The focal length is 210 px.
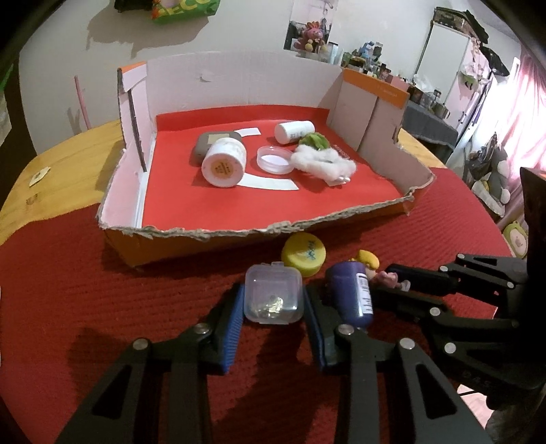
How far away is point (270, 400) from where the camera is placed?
0.088 metres

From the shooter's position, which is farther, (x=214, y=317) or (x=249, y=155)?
(x=249, y=155)

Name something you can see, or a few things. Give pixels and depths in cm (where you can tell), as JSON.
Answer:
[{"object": "clear dish", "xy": [275, 160]}, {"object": "white bottle", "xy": [293, 130], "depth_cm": 22.5}, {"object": "yellow lid", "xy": [303, 253], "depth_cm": 13.6}, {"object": "clear plastic box", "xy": [273, 297]}, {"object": "torn cardboard tray", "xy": [238, 235], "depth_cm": 10.0}, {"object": "grey case", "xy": [204, 145], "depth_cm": 18.4}]

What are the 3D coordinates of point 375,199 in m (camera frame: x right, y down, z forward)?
(0.100, -0.036, 0.187)

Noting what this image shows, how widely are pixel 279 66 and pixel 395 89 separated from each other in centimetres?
15.1

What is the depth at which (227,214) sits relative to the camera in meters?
0.154

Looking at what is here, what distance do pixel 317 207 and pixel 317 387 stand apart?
0.135m

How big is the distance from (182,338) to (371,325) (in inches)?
4.61

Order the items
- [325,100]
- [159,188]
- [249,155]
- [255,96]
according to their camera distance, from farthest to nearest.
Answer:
1. [325,100]
2. [255,96]
3. [249,155]
4. [159,188]

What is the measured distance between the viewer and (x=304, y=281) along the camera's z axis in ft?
0.451

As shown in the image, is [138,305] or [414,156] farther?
[414,156]

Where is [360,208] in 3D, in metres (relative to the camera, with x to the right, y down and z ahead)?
(0.050, -0.016, 0.114)

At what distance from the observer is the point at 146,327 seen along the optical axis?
0.100m

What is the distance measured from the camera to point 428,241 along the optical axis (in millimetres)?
182

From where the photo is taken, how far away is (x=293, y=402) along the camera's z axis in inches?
3.49

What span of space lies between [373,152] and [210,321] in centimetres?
26.5

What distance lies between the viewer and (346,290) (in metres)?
0.111

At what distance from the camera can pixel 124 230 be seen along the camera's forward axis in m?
0.085
